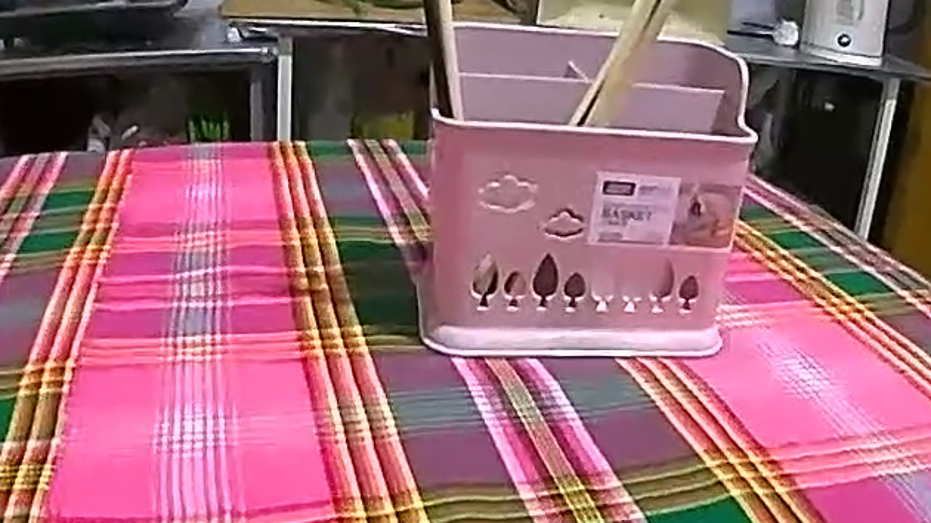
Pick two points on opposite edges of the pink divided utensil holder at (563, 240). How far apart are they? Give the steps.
True size ≈ 14.0 cm
Edge pixels: (430, 184), (738, 210)
Size in the image = sqrt((738 - 430)^2 + (210 - 184)^2) = 309 px
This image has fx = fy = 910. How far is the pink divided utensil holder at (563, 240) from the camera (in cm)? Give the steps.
Distance = focal length * true size / size in the image = 910 * 14.0 / 309 = 41.2 cm
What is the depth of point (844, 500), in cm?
33.8
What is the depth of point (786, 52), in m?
1.418
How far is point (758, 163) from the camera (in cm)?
175.3
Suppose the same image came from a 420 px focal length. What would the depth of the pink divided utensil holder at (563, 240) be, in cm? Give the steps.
Distance = focal length * true size / size in the image = 420 * 14.0 / 309 = 19.0 cm
